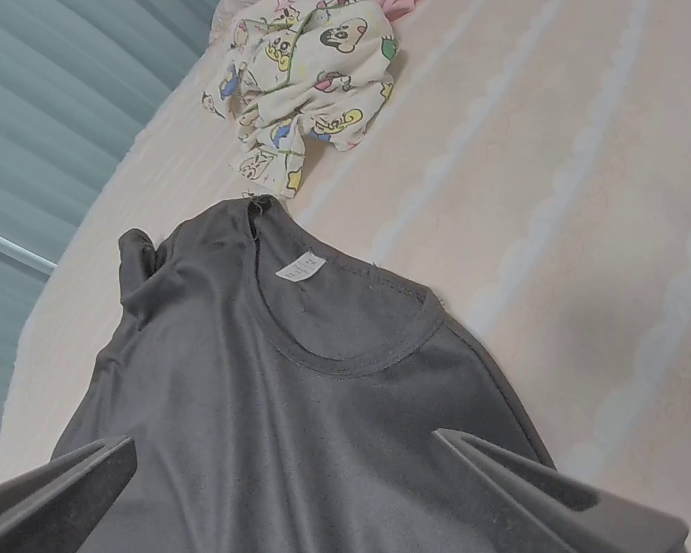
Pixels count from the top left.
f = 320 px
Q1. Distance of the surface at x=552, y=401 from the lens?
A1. Close to 12.5 centimetres.

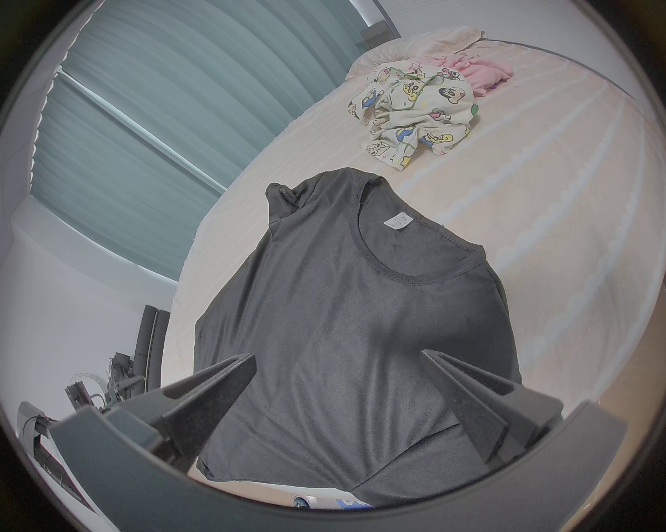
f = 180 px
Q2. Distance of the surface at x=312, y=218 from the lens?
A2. Close to 30.3 centimetres.

